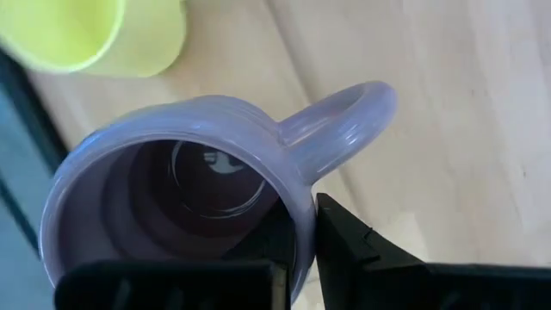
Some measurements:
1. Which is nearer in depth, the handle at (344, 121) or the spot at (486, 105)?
handle at (344, 121)
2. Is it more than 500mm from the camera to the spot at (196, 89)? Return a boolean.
False
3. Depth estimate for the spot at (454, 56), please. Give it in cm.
25.0
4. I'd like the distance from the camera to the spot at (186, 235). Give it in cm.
14.2
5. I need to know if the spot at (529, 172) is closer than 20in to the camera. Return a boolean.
True
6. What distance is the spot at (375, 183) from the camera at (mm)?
282
